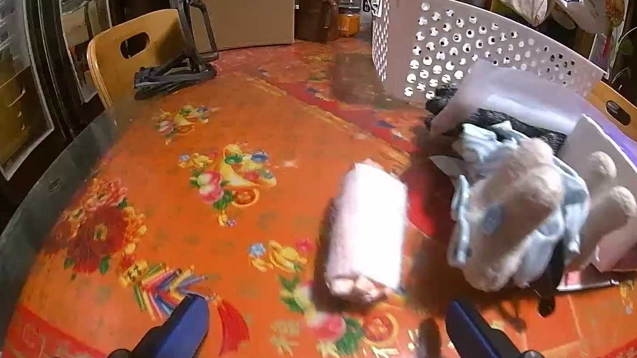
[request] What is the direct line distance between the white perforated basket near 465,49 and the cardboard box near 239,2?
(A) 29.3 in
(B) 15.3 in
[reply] B
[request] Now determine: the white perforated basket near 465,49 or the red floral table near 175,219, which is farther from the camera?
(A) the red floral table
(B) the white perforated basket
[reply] B
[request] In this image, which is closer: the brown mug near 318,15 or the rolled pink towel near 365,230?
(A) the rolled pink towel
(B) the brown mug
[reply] A
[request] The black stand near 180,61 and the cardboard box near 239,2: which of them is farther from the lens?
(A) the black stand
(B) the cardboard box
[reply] B
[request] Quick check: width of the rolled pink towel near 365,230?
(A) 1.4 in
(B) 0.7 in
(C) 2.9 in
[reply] A
